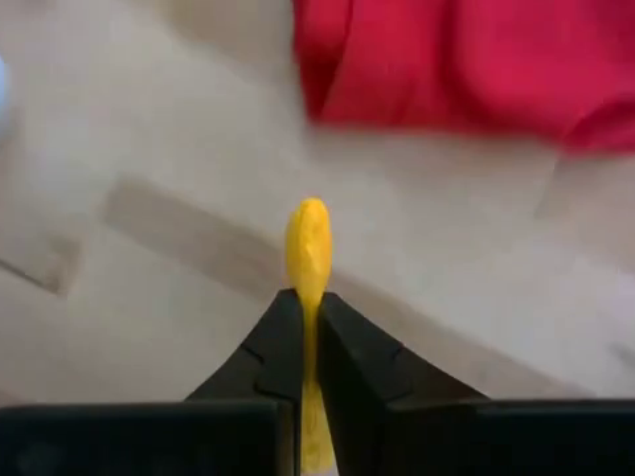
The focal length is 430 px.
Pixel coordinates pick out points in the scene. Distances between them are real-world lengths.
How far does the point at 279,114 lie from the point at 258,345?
3.50 inches

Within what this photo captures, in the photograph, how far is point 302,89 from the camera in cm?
14.1

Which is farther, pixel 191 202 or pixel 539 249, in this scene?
pixel 539 249

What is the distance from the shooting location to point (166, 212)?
0.436 feet

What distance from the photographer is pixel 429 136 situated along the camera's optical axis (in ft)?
0.493

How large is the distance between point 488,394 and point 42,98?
17.6cm

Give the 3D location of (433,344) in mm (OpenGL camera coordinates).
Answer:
(39, -36, -149)

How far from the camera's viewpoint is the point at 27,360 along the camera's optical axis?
124mm

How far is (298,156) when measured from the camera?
0.464ft

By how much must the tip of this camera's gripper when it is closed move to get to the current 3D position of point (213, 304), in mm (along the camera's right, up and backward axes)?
(-33, -3, -26)

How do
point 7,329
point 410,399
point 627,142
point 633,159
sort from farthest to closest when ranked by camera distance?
point 633,159 → point 627,142 → point 7,329 → point 410,399

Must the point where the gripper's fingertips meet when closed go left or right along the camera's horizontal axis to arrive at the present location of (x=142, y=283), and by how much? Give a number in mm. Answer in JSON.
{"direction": "left", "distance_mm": 56}

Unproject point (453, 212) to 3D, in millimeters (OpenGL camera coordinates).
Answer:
(46, 9, -152)

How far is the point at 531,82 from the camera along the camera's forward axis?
12.6cm

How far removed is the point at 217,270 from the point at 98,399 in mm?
55

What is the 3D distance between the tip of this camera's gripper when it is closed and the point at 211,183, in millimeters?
56

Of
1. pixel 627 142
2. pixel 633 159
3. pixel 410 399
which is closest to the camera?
pixel 410 399

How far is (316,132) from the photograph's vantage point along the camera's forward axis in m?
0.143

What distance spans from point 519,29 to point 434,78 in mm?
25

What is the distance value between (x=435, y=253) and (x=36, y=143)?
0.134m

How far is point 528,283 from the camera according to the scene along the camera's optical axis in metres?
0.156

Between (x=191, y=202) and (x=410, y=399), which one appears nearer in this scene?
(x=410, y=399)

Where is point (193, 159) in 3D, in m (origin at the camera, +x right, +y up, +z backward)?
(-0.040, 0.025, -0.135)

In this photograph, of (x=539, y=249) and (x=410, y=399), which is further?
(x=539, y=249)

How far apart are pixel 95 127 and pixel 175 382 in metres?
0.085

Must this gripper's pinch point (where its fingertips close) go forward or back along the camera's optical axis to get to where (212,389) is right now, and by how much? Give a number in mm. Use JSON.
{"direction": "back", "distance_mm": 48}

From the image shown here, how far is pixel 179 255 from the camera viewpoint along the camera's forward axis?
0.134 m
